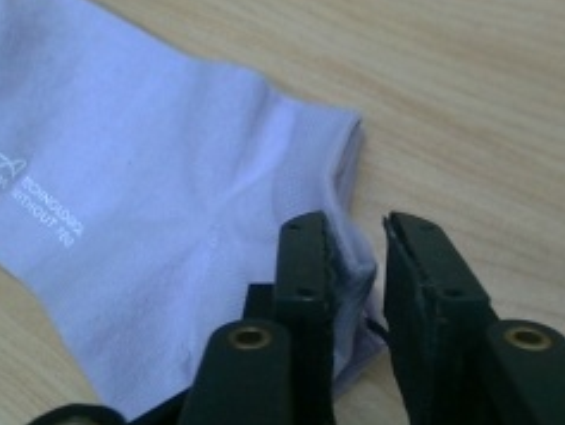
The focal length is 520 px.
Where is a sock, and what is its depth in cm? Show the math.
Pixel: (113, 156)
Edges: (62, 336), (183, 55)
Size in the image = √((183 − 62)² + (336 − 55)²) = 306 px
Real size ≈ 8.8 cm
Depth = focal length × real size / size in the image = 520 × 8.8 / 306 = 15.0 cm
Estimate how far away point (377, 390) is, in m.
0.114
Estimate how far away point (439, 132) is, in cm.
14.7
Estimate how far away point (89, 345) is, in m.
0.111
